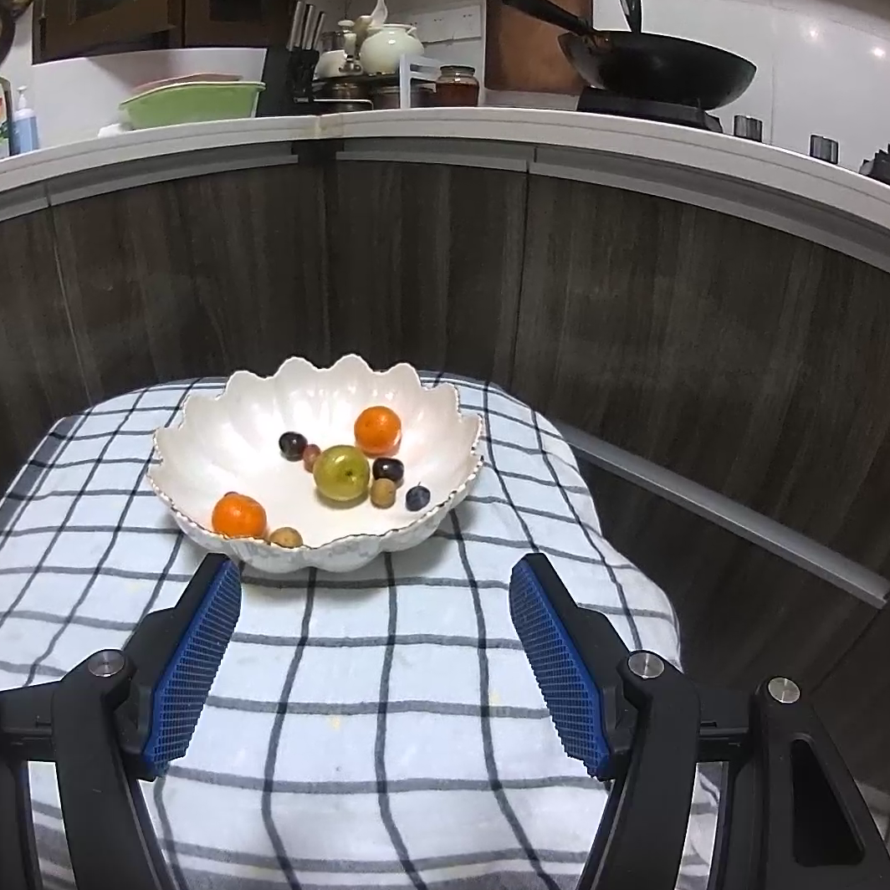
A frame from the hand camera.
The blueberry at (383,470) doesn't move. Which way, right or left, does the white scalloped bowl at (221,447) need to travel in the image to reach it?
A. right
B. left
A. right
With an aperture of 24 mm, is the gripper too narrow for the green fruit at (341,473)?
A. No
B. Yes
B. Yes
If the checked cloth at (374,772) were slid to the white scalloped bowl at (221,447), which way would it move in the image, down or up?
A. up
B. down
A. up
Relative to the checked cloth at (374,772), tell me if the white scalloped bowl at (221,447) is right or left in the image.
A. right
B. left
B. left
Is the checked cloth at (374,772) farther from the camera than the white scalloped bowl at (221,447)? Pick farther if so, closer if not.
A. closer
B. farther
A. closer
